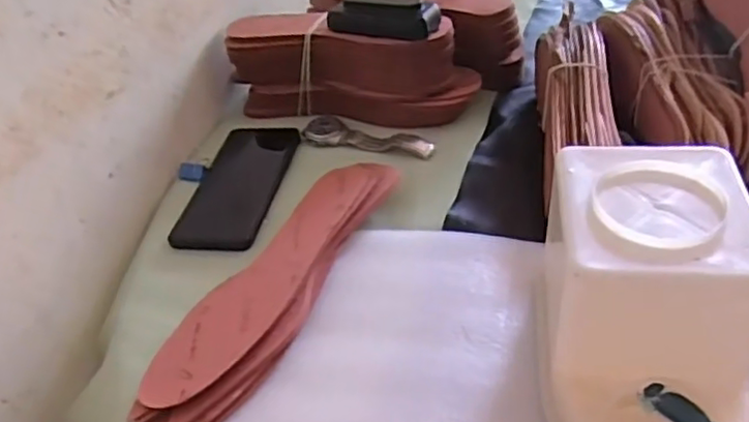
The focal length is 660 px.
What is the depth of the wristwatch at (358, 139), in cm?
65.0
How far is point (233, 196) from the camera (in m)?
0.62
